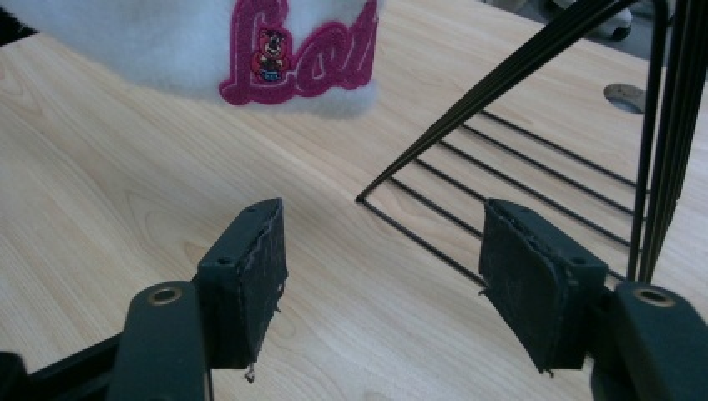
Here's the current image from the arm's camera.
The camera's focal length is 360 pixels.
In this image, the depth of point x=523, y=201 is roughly 28 centimeters.
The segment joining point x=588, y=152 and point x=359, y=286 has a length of 24 centimeters.
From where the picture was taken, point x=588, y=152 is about 31 centimeters away.
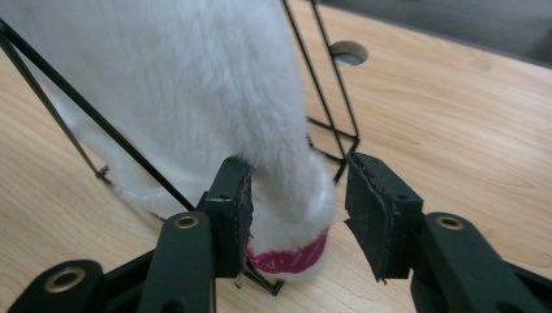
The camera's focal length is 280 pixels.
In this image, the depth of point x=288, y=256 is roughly 16 centimeters.
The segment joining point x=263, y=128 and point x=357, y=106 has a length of 21 centimeters.
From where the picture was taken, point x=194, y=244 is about 6 centimeters away.
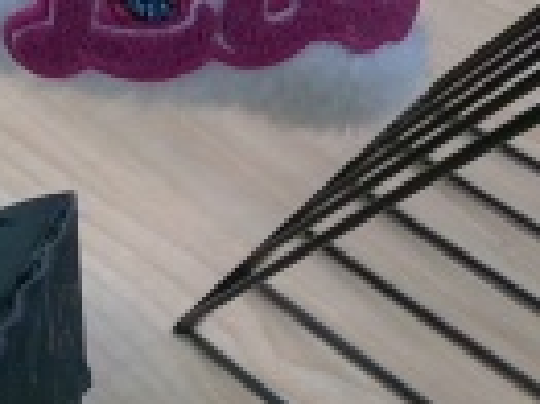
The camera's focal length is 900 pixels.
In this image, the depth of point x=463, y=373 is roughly 31 centimeters.
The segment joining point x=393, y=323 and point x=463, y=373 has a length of 3 centimeters.
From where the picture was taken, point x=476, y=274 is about 34 centimeters away.
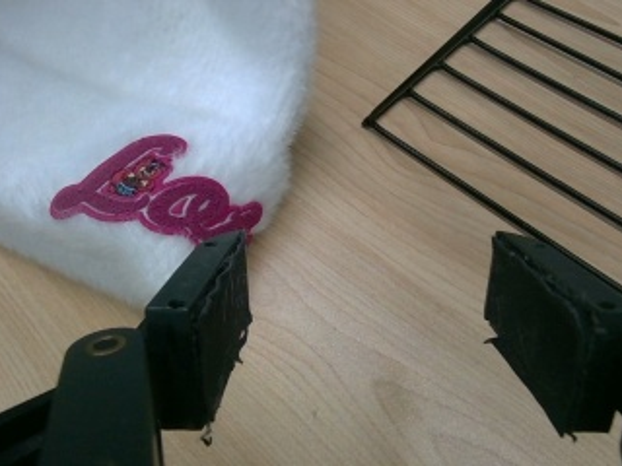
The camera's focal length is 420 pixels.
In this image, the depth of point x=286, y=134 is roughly 19 centimeters.
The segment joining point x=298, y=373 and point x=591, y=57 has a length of 25 centimeters.
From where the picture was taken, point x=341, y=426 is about 16 centimeters away.
